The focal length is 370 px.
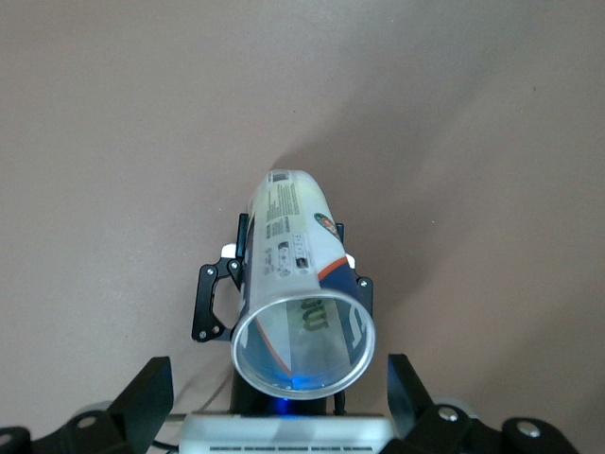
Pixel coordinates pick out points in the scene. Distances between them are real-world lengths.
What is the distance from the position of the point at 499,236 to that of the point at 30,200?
1.629ft

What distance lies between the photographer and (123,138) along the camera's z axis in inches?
13.85

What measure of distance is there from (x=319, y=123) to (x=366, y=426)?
264 millimetres

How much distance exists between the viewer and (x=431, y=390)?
46.2 centimetres

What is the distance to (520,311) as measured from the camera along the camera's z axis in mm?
438

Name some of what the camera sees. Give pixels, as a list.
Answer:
- clear tube (301, 293)

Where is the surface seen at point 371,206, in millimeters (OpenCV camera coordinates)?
(71, -23, 387)

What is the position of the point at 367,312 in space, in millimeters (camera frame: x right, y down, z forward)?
(30, 40, 175)

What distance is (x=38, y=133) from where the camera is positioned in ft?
1.13

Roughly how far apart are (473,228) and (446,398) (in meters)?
0.23

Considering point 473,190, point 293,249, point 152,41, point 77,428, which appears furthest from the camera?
point 473,190

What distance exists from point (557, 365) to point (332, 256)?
433 mm

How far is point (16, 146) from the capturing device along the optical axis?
0.35 m

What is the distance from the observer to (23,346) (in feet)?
1.37

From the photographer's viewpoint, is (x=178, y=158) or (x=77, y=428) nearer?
(x=77, y=428)

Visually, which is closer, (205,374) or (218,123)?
(218,123)

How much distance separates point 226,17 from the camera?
323 mm

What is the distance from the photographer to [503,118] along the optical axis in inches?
14.28
